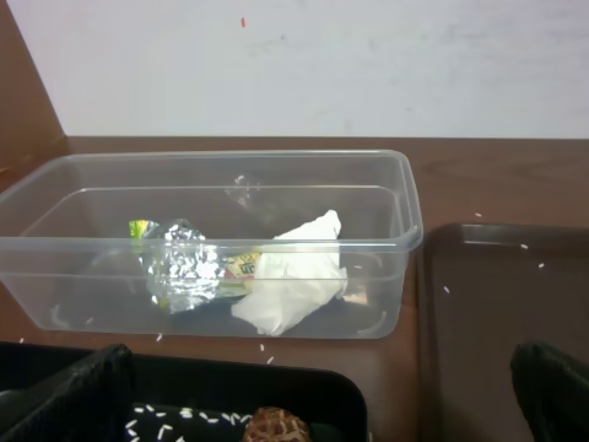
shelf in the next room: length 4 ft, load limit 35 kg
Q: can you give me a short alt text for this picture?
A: a clear plastic bin with some crumpled trash in it sits on a brown table between dark trays.
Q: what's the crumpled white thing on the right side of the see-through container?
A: a crumpled tissue or napkin
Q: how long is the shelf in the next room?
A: 4 ft
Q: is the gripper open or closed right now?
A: it looks open, with the two dark fingers wide apart.
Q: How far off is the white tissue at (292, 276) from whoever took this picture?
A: ~26.2 cm.
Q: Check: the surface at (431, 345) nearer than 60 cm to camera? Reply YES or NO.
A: YES.
